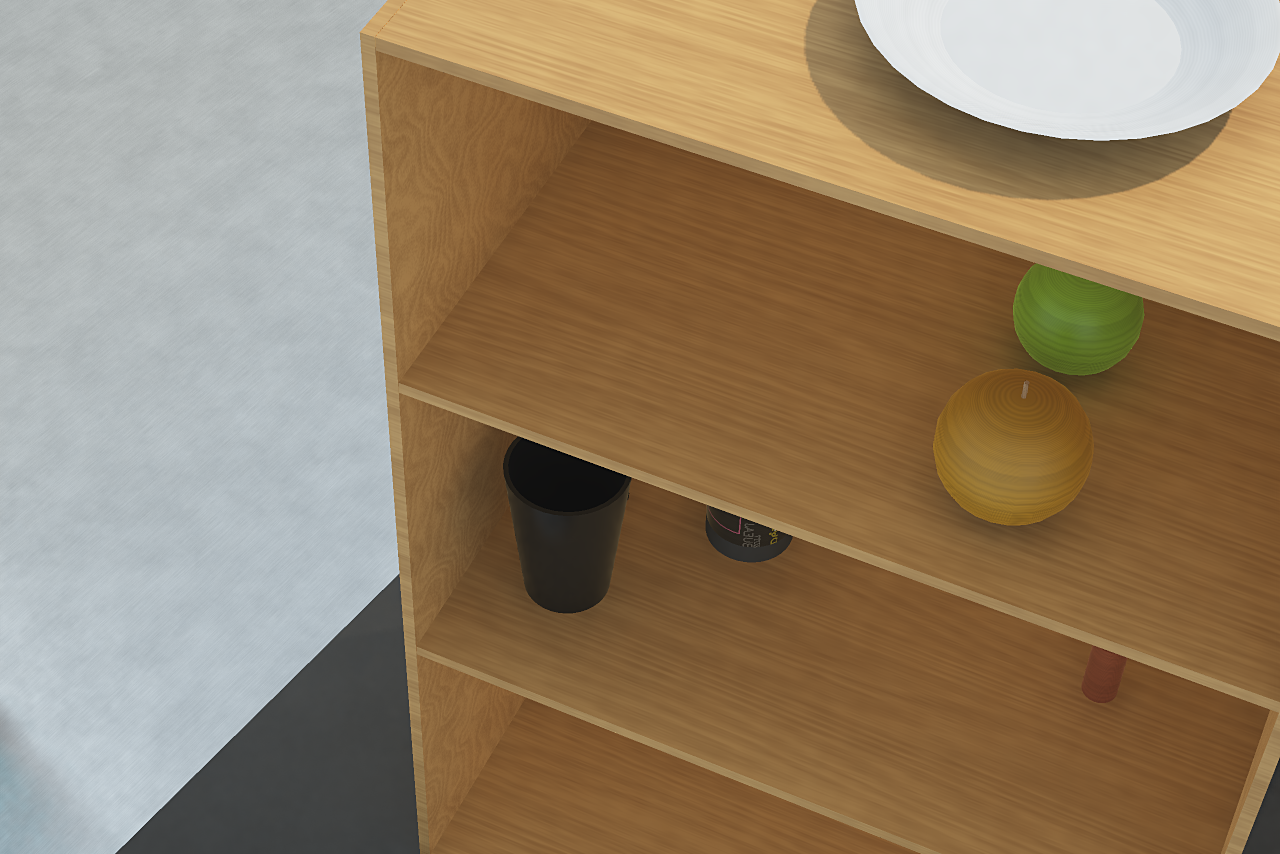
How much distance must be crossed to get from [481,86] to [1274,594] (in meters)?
0.48

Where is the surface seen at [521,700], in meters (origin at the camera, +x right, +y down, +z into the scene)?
(-0.084, 0.194, 1.692)

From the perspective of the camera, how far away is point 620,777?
165.6 centimetres

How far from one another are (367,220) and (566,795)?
171.3 centimetres

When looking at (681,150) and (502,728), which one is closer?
(681,150)

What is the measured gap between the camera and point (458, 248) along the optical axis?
1285 millimetres

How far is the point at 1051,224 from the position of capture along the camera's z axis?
3.364ft

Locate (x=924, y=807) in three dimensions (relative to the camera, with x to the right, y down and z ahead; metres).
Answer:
(0.163, 0.219, 1.372)

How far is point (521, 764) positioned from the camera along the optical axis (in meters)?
1.66

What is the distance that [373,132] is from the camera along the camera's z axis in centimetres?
114.3

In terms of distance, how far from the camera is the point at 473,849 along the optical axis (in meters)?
1.61

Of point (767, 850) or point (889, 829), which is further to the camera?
point (767, 850)

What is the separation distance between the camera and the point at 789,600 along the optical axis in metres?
1.47

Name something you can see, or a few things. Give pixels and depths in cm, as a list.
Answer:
- cylinder (1103, 675): 140.6 cm

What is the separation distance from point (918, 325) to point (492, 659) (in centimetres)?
33.5

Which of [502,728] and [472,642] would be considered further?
[502,728]

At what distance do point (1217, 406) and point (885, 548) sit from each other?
0.21 meters

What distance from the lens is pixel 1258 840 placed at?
164.5cm
